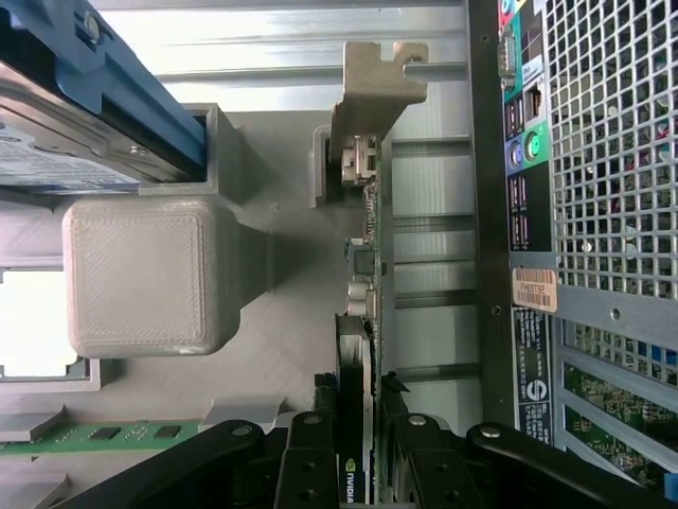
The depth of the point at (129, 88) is 10.7 cm.
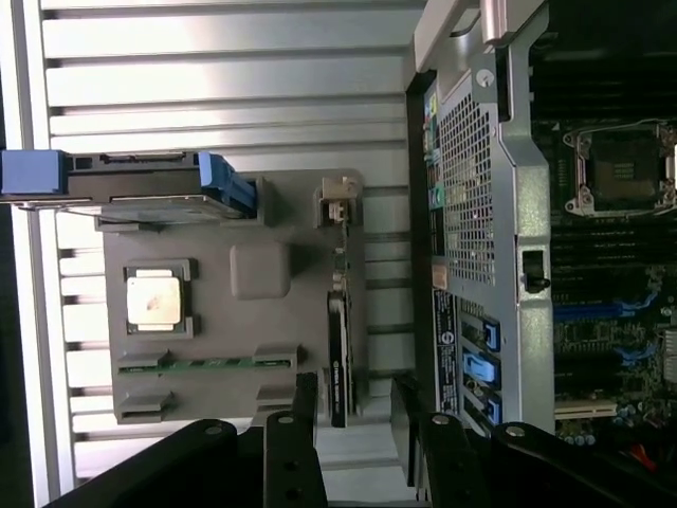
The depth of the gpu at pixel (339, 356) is 28.0 cm.
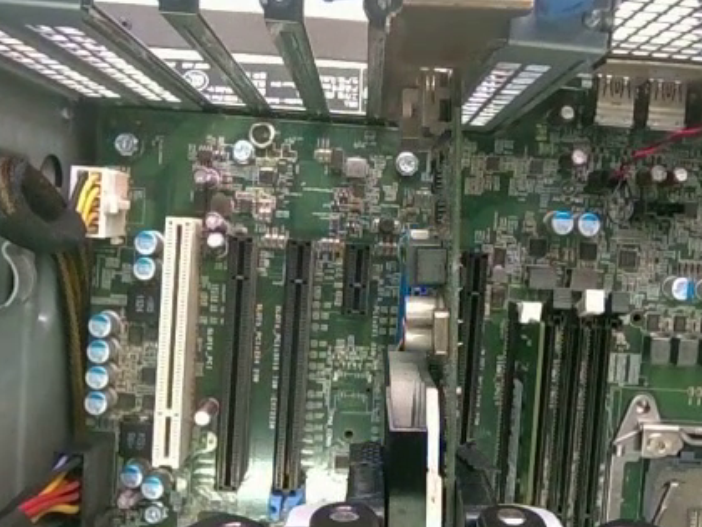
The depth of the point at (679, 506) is 23.6 cm.
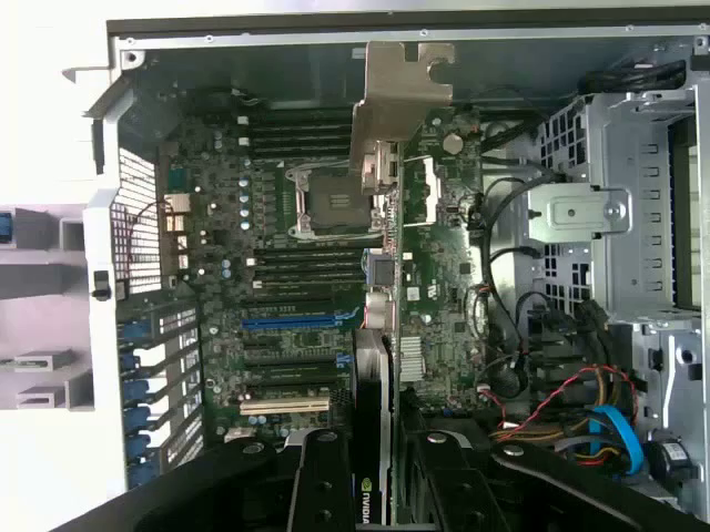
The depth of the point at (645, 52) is 32.3 cm.
